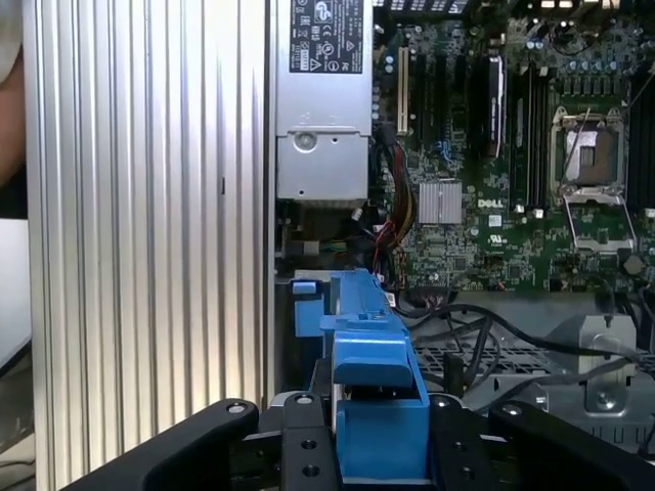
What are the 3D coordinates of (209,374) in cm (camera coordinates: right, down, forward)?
(-13.1, 13.8, 45.0)

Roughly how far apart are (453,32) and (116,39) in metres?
0.361

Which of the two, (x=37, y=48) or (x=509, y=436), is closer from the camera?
(x=509, y=436)

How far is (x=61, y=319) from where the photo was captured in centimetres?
44.8

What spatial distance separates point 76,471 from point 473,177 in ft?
1.789

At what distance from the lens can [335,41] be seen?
276 mm

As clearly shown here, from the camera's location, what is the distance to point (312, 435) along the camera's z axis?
10.0 centimetres

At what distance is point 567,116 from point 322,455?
1.475 ft

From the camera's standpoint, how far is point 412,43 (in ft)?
1.352

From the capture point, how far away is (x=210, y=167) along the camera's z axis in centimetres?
44.3

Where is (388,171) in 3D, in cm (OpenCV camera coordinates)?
(6.2, -8.1, 41.0)

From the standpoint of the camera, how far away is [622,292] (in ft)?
1.398

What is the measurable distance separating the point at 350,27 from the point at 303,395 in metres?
0.251

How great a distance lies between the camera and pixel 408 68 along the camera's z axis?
411 millimetres

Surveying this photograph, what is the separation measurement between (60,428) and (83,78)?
1.283 feet

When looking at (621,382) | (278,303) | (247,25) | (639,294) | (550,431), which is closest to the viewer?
(550,431)

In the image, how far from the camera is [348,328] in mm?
130

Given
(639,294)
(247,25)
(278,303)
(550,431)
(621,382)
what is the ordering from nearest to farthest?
(550,431) → (278,303) → (621,382) → (639,294) → (247,25)

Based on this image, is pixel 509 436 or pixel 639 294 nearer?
pixel 509 436

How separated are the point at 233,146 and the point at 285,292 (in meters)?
0.215

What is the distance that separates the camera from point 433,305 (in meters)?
0.422

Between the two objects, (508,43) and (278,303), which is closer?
(278,303)

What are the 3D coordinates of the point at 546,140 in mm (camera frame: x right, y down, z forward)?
(225, -114, 413)
